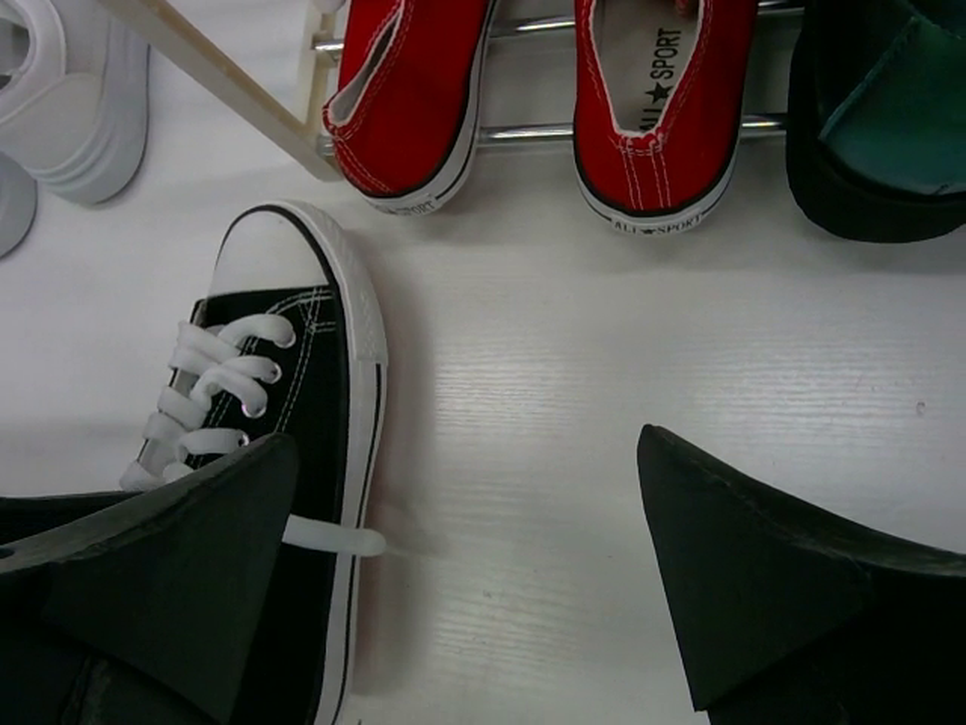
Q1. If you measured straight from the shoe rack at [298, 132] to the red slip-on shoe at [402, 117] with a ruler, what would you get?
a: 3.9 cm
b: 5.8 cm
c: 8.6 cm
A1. c: 8.6 cm

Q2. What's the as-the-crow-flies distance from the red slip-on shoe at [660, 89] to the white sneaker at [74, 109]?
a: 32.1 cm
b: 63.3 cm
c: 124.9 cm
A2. a: 32.1 cm

